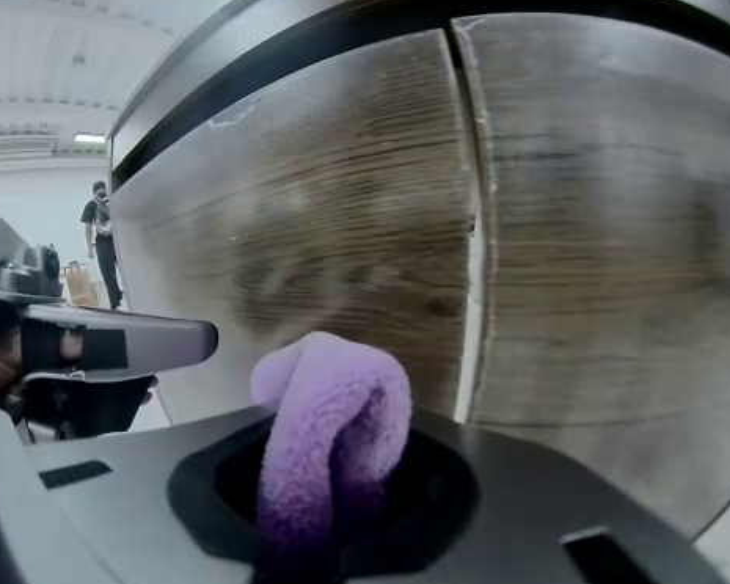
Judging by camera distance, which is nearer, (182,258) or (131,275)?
(182,258)

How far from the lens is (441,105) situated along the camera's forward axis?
0.082 meters

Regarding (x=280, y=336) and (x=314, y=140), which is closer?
(x=314, y=140)

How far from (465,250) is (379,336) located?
0.058 meters

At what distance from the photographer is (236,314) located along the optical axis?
14.8 cm

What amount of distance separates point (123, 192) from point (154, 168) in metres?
0.088

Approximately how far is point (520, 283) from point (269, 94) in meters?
0.157

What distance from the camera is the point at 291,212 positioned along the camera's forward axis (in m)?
0.115

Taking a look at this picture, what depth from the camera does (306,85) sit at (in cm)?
9.4

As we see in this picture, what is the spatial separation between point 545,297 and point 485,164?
0.059m

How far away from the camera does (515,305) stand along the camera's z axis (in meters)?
0.094

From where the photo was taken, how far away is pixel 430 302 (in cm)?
10.7

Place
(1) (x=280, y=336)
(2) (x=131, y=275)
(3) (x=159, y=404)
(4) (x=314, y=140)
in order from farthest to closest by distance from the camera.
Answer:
(3) (x=159, y=404) > (2) (x=131, y=275) > (1) (x=280, y=336) > (4) (x=314, y=140)

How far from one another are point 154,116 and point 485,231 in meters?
0.270

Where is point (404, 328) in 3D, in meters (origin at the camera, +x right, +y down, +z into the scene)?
(0.019, 0.018, 0.114)

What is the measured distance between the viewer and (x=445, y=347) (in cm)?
11.0

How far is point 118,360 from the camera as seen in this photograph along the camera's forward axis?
0.237 feet

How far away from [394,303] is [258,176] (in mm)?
102

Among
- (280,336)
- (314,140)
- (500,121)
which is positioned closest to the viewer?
(500,121)

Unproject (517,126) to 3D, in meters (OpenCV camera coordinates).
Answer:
(0.063, -0.064, 0.076)

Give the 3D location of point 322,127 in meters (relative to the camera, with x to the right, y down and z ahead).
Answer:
(-0.018, -0.079, 0.099)

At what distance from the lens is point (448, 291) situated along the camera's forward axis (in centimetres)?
10.3

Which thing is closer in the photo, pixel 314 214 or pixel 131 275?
pixel 314 214
